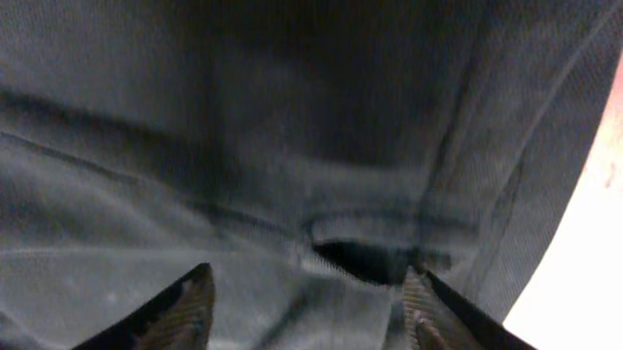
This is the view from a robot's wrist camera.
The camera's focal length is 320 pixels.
1. Check which of the surface at column 143, row 39 and the surface at column 72, row 189 is farther from the camera.
the surface at column 72, row 189
2. How far away does the surface at column 59, row 261 sit from the point where this was shot? [centimeters]
14.3 centimeters
3. What depth would a depth sensor at the camera report for the surface at column 403, row 102? [centimeters]
8.5 centimeters
4. From where this photo was taken, how far away is the surface at column 410, row 227? [centimeters]
10.3 centimeters
5. the camera and the surface at column 297, row 240 more than 8.5 centimeters apart? (Y/N)
Y
6. Find the depth of the surface at column 133, row 220. [centimeters]
12.4 centimeters
7. Distance of the surface at column 403, row 102 relative to the surface at column 72, row 189? [centimeters]
12.7 centimeters
